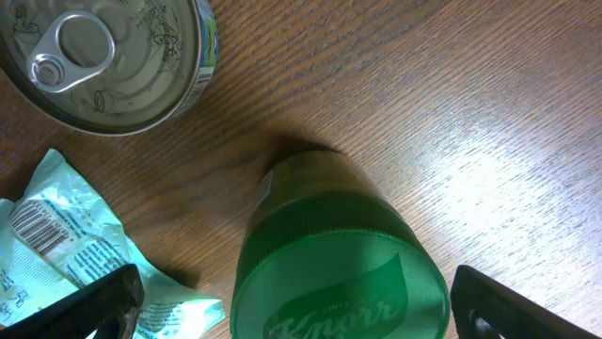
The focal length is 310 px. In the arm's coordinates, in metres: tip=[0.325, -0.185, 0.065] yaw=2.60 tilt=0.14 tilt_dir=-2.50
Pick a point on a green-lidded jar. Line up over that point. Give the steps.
Green-lidded jar: at (340, 279)
Spot straight below the gripper: (297, 280)
Error right in the picture ≈ 0.011 m
Error up in the picture ≈ 0.007 m
Picture right, in the arm's axes = (cos(yaw), sin(yaw)) = (cos(2.60), sin(2.60)) = (-0.857, 0.516)
Picture up, in the arm's axes = (-sin(yaw), cos(yaw)) = (-0.516, -0.857)
Move = error right · picture right + error up · picture up = 0.011 · (-0.857, 0.516) + 0.007 · (-0.516, -0.857) = (-0.013, 0.000) m
New position = tip + move = (0.325, -0.185) + (-0.013, 0.000) = (0.312, -0.185) m
Distance to move = √((-0.013)² + 0.000²) = 0.013 m
Lined up to begin with (within 0.02 m)? 0.013 < 0.02, so yes
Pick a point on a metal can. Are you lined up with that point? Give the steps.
Metal can: at (109, 60)
Spot straight below the gripper: (297, 280)
Error right in the picture ≈ -0.069 m
Error up in the picture ≈ 0.066 m
Picture right, in the arm's axes = (cos(yaw), sin(yaw)) = (cos(2.60), sin(2.60)) = (-0.857, 0.516)
Picture up, in the arm's axes = (-sin(yaw), cos(yaw)) = (-0.516, -0.857)
Move = error right · picture right + error up · picture up = -0.069 · (-0.857, 0.516) + 0.066 · (-0.516, -0.857) = (0.025, -0.092) m
New position = tip + move = (0.325, -0.185) + (0.025, -0.092) = (0.350, -0.277) m
Distance to move = √(0.025² + (-0.092)²) = 0.095 m
Lined up (within 0.02 m)? 0.095 ≥ 0.02, so no
